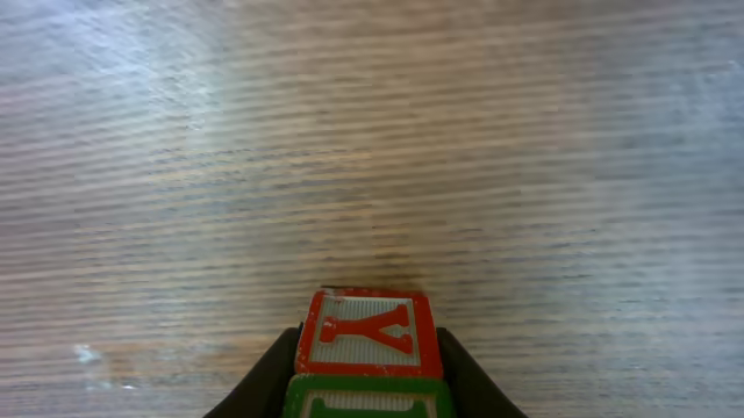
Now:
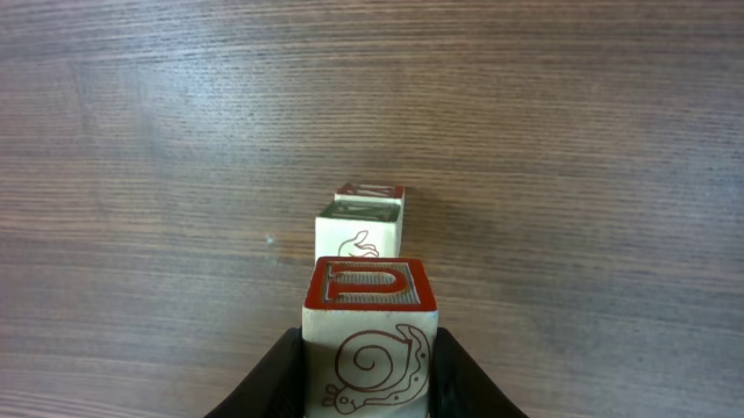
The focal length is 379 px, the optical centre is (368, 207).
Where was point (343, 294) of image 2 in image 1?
moved
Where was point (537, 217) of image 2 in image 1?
[551, 265]
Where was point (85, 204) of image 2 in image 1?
out of view
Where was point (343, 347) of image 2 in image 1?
moved
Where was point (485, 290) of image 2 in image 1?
hidden
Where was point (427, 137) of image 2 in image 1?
[308, 143]
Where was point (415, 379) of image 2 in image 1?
moved
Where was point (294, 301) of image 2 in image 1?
out of view
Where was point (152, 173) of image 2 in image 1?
out of view
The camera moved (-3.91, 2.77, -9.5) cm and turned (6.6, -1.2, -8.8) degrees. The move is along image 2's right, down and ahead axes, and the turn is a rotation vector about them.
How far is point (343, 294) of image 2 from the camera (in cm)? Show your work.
In image 1: it moved, so can't triangulate
Depth by eye ≈ 8.7 cm
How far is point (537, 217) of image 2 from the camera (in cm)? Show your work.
In image 1: (551, 265)
Lens distortion: small
With the camera's turn undone = (551, 265) rotated by (-6.6, 1.2, 8.8) degrees = (551, 341)
Disparity in y = 341 − 217 = 124 px
Pixels from centre = 341 − 207 = 134 px
Depth = (focal length × move down − pixels from centre × move ahead) ÷ disparity = (379 × 2.77 − 134 × (-9.5)) ÷ 124 = (1049.83 − (-1273)) ÷ 124 = 2322.83 ÷ 124 = 18.7 cm
